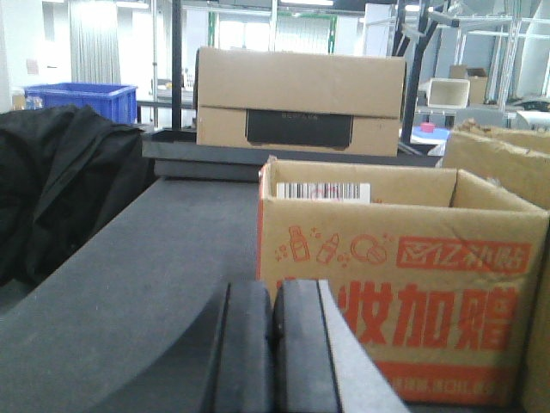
Q1. What's farther from the viewpoint: the dark label at 299,129 or the black cloth at 59,188?
A1. The black cloth.

Q2. Has point 311,89 got more than 400 mm of space between it and the camera?
A2. Yes.

Q3. Compared to point 219,294, how much farther from the lens is point 67,357?
A3. Approximately 276 mm.

Q4. camera distance: point 418,209 less than point 26,153?
A4. Yes.

Q5. Find the depth of point 62,371.
A5. Approximately 355 mm.

